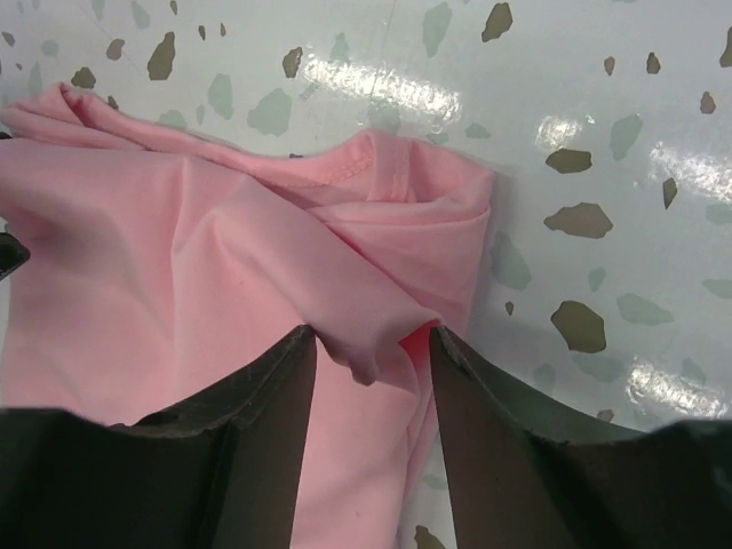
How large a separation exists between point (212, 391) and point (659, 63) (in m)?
0.154

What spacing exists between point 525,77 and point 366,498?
0.168m

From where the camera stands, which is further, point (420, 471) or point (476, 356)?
point (420, 471)

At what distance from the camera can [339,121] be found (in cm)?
18.1

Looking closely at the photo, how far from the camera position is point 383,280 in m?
0.155

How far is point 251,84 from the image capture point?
194 mm

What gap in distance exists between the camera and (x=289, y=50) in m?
0.183

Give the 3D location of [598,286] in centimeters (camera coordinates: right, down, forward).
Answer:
(7.8, 0.2, 15.5)

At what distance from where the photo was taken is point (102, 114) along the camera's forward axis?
23.3 cm

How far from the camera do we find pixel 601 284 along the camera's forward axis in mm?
155

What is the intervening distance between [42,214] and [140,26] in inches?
3.95

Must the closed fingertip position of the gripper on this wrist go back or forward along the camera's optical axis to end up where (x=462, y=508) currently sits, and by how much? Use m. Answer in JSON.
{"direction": "back", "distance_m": 0.048}

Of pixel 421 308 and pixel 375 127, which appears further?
pixel 375 127

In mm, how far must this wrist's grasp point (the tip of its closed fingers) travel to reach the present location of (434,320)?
22

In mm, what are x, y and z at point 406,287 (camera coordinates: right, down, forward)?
(11, 2, 161)

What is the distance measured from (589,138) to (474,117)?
39 mm

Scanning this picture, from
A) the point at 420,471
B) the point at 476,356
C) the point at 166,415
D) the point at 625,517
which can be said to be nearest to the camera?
the point at 625,517

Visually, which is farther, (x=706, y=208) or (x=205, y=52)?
(x=205, y=52)

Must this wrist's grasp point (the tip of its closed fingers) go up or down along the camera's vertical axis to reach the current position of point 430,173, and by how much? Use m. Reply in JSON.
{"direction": "up", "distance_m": 0.057}

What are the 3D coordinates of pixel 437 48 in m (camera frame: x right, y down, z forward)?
(0.022, -0.083, 0.159)

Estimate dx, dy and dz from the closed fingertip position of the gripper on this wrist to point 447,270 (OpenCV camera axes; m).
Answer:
(0.027, -0.022, 0.007)

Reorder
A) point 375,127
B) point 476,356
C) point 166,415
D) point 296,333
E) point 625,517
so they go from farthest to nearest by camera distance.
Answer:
point 375,127, point 296,333, point 476,356, point 166,415, point 625,517

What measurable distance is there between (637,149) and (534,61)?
0.044m

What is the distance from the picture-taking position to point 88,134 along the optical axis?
219 millimetres

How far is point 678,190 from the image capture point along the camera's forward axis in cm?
14.0

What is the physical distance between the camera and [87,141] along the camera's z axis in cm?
21.9

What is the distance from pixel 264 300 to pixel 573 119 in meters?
0.128
